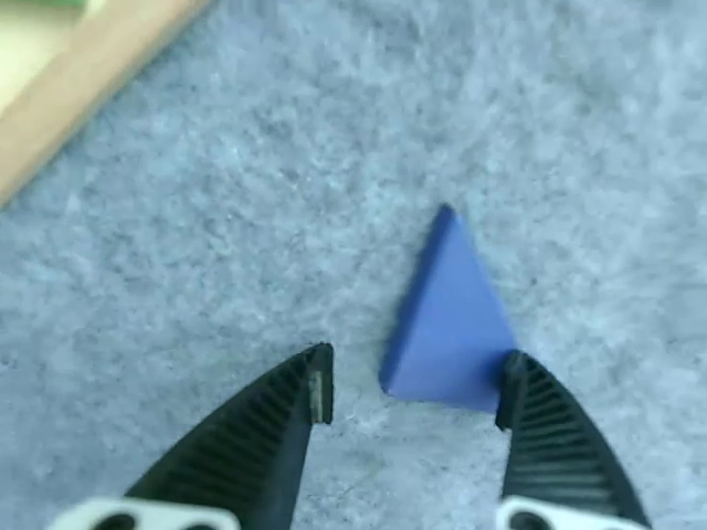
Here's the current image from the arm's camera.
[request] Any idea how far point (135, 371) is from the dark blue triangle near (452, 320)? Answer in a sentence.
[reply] The distance from point (135, 371) to the dark blue triangle near (452, 320) is 81 mm.
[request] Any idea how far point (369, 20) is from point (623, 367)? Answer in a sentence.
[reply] The distance from point (369, 20) to point (623, 367) is 104 mm.
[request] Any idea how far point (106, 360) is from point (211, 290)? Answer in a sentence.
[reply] The distance from point (106, 360) to point (211, 290) is 34 mm.
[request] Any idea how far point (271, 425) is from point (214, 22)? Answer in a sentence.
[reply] The distance from point (271, 425) to point (214, 22) is 80 mm.
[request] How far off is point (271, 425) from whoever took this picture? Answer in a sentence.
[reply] The camera sees point (271, 425) at a depth of 95 mm.
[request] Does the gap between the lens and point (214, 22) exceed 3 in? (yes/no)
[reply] yes
